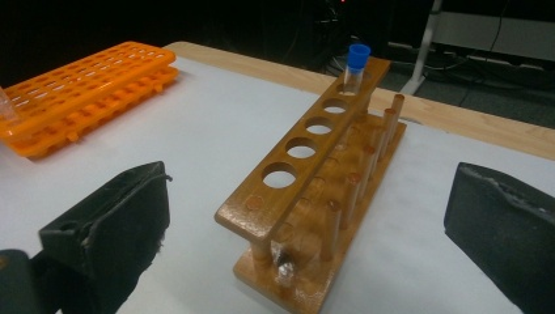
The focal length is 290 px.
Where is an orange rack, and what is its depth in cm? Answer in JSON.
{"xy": [66, 101], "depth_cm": 34.5}
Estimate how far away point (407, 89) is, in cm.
155.0
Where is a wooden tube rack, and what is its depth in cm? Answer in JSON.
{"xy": [274, 217], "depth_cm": 15.7}
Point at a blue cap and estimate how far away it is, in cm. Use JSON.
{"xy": [359, 50], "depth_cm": 22.8}
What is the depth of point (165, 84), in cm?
46.5
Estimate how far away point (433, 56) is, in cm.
182.7
